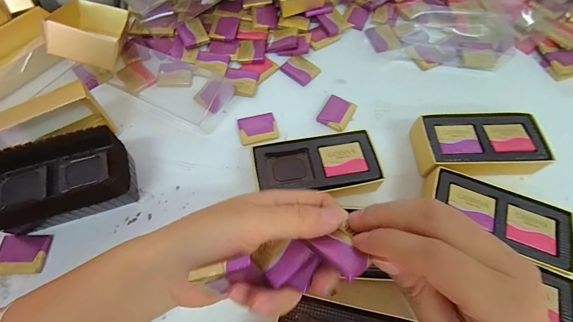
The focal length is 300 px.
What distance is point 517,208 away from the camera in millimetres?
264

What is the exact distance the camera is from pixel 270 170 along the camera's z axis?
10.83 inches

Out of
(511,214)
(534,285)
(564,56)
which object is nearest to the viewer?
(534,285)

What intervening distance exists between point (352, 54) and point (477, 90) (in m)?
0.15

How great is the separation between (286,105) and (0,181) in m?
0.27

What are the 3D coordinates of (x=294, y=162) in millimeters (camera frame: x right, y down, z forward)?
(7, 2, 282)

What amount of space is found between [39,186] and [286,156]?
21.2 centimetres

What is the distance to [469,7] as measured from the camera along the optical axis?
406mm

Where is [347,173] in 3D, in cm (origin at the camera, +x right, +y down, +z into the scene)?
(5.5, 1.1, 27.6)

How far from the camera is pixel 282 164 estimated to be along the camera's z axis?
28.0 centimetres

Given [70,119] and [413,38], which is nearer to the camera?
[70,119]

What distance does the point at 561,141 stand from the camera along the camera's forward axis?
0.34m

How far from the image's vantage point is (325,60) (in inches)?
14.74

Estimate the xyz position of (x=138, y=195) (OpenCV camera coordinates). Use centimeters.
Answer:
(-14.2, 3.4, 28.9)

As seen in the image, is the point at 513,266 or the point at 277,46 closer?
the point at 513,266

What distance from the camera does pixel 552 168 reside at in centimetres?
32.0

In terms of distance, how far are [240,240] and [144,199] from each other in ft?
0.57

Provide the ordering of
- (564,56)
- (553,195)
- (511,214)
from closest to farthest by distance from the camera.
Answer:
1. (511,214)
2. (553,195)
3. (564,56)

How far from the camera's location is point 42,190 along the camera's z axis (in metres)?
0.25

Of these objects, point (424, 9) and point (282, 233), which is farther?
point (424, 9)

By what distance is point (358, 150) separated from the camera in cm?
28.7

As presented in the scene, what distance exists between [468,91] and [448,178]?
0.15 meters
